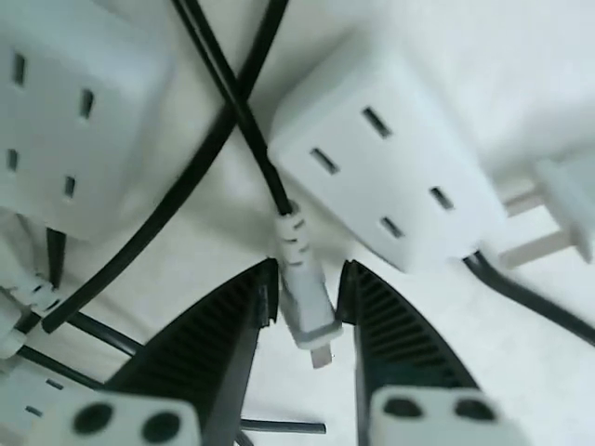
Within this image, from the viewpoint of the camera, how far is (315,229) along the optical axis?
12.3 centimetres

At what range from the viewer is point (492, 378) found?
0.16 metres

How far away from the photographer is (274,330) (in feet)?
0.51

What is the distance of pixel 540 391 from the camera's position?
16.4 cm

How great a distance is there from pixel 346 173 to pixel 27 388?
6.15 inches

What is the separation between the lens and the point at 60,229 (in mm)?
103

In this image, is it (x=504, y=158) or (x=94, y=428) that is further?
(x=504, y=158)

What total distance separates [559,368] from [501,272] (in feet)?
0.19

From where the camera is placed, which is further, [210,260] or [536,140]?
[210,260]

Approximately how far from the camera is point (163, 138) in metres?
0.11

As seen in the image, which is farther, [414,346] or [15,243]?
[15,243]

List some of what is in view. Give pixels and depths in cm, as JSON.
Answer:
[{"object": "small white two-prong plug", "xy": [303, 303], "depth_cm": 12.2}, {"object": "white outlet block", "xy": [381, 176], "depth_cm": 8.6}]

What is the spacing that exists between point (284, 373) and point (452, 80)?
0.421 feet

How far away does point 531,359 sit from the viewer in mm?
152

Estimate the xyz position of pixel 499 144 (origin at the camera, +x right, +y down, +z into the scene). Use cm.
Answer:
(5.0, -1.7, 10.2)

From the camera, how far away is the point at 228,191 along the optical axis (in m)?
0.12

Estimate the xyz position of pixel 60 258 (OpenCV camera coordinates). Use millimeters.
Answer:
(-71, 13, 130)
